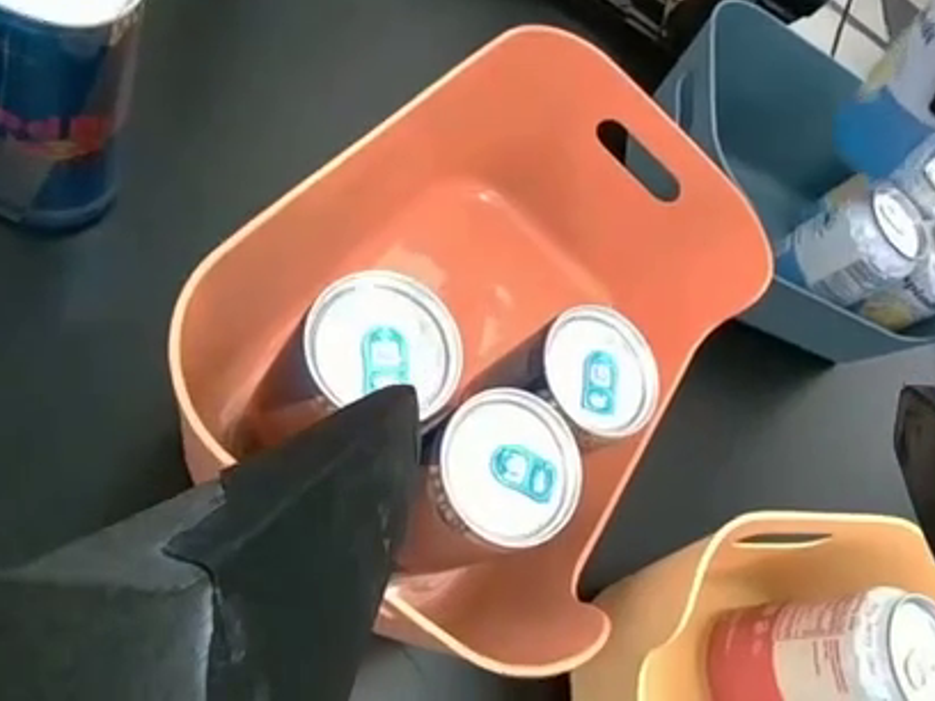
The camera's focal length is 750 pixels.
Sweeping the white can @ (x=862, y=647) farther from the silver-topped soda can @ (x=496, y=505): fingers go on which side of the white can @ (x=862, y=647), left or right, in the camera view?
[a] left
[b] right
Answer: [a] left
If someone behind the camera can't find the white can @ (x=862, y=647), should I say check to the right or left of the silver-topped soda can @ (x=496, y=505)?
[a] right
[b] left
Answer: [a] right
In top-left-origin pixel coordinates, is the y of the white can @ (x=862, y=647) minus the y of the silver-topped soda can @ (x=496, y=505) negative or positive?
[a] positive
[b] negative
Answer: [a] positive
